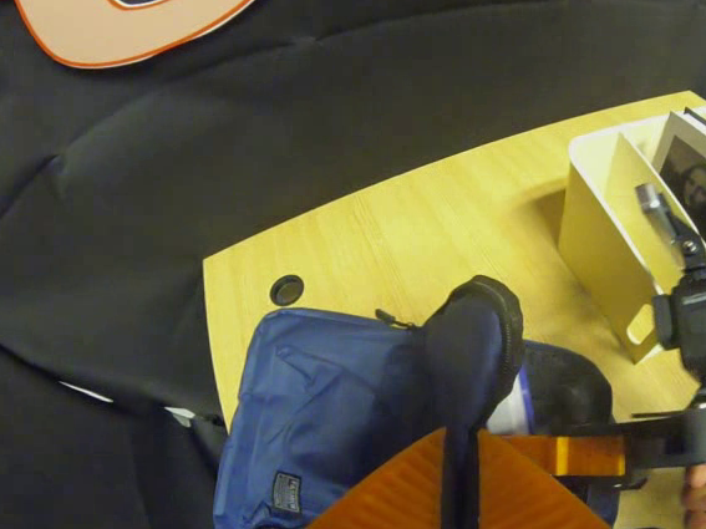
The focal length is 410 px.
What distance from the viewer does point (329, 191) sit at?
65.9 centimetres

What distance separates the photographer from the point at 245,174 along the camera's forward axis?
57.1 centimetres

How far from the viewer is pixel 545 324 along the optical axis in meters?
0.46

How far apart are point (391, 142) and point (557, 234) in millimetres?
301

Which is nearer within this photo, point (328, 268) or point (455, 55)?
point (455, 55)

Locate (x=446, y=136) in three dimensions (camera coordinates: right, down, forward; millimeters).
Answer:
(145, -241, 611)

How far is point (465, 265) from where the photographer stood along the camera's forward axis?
1.799 feet

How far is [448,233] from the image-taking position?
23.14 inches

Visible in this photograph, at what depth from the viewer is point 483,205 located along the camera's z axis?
597mm

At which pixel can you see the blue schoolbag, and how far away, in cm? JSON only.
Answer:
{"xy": [328, 401], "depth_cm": 38.7}

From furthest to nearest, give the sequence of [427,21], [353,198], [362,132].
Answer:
[353,198]
[362,132]
[427,21]

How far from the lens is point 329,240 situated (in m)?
0.65

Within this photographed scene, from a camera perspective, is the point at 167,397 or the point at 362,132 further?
the point at 167,397

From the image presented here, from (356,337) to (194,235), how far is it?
383mm

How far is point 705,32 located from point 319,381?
2.912ft

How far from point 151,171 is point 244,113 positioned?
6.28 inches

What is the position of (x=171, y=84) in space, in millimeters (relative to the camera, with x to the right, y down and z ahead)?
(-230, -237, 396)

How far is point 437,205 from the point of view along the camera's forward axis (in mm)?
624
